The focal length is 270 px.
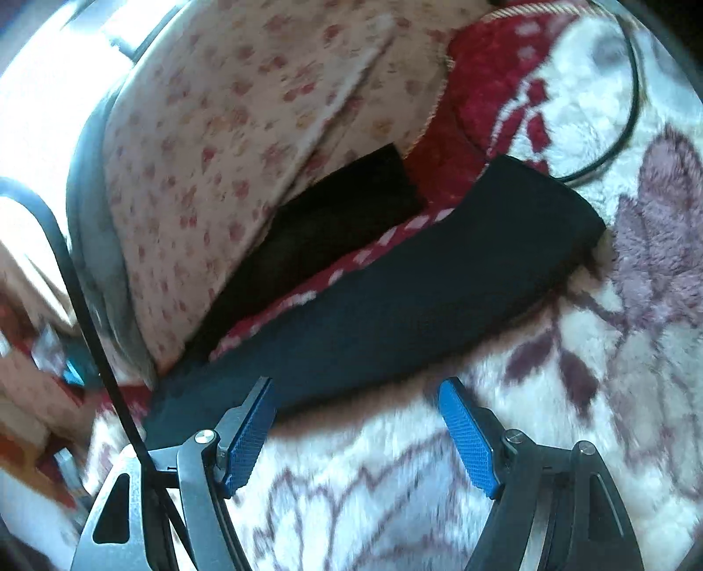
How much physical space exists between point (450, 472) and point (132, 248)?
2.071 feet

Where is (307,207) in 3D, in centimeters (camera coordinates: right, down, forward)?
(-5.0, -11.4, 27.9)

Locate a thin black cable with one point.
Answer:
[633,101]

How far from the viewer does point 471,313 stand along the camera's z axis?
0.122 metres

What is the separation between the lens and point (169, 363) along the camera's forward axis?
51.6 centimetres

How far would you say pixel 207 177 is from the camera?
1.076ft

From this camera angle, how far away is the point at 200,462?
60 mm

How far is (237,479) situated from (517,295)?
0.438 feet

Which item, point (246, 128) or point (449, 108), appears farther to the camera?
point (246, 128)

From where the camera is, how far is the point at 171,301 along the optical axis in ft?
1.402

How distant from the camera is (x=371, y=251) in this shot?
0.244 metres

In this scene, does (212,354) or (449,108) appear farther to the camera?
(212,354)

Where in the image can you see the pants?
(395,302)

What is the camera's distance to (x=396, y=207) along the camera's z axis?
0.243m

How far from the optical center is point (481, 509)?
0.244 feet

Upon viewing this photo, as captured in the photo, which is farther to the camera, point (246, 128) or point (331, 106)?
point (246, 128)

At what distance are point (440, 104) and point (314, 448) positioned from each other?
0.315 metres

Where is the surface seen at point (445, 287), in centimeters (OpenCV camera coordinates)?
(4.9, -1.2, 13.7)

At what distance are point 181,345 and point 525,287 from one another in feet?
1.889
